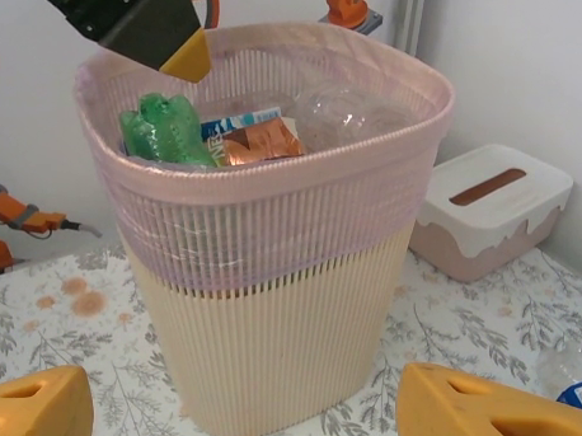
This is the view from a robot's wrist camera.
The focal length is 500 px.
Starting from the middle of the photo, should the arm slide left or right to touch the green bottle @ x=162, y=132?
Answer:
Left.
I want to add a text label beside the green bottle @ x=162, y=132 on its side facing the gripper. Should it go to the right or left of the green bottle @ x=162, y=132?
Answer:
Right.
